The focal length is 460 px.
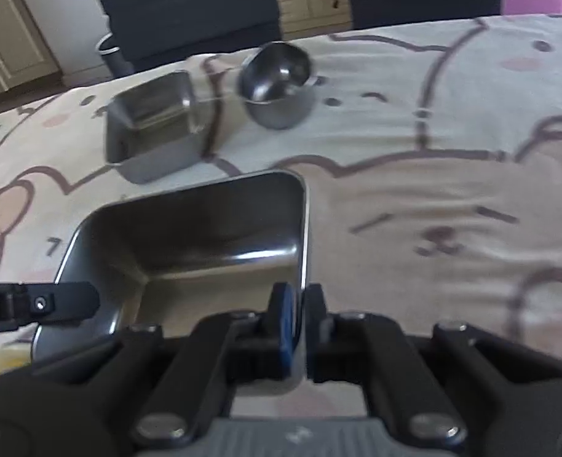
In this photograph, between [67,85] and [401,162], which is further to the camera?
[67,85]

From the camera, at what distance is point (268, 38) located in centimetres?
97.7

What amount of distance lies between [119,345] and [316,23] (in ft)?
7.12

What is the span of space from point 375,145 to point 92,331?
0.31 metres

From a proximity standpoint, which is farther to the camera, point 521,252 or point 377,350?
point 521,252

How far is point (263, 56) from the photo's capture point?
49.4 cm

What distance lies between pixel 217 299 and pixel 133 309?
4.7cm

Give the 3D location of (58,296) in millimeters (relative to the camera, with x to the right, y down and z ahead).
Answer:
(-94, 30, 177)

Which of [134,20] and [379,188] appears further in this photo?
[134,20]

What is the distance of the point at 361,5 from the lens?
0.95 m

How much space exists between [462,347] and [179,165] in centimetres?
40.6

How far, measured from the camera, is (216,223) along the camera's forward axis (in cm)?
20.9

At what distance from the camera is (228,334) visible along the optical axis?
0.09 metres

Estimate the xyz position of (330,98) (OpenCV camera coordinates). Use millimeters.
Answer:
(53, -140, 478)

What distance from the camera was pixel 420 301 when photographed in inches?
12.30

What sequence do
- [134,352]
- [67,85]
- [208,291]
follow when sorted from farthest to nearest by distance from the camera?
1. [67,85]
2. [208,291]
3. [134,352]

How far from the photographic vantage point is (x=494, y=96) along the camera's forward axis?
16.47 inches

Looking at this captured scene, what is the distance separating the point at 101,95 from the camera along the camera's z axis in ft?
2.02

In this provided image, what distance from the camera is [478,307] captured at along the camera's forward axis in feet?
0.97

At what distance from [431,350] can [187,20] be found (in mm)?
993

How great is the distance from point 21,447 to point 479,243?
1.097 feet

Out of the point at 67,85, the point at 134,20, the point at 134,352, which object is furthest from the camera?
the point at 67,85

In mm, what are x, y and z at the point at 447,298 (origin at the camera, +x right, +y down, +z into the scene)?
(117, 51, 308)
